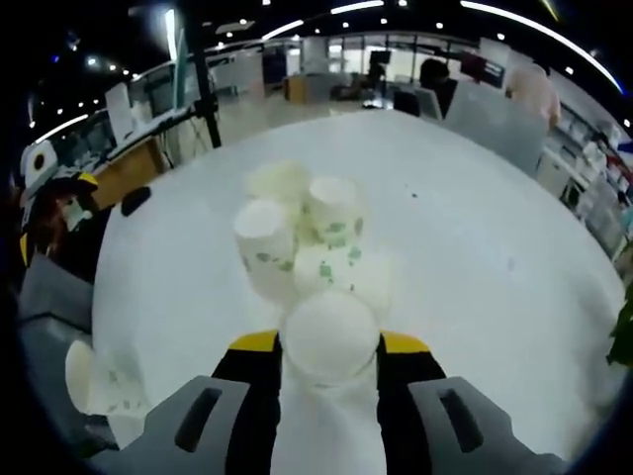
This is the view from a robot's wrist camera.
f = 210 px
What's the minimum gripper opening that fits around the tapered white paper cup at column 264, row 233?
Somewhere near 1.9 in.
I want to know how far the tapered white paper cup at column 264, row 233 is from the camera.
It's about 6.4 in away.
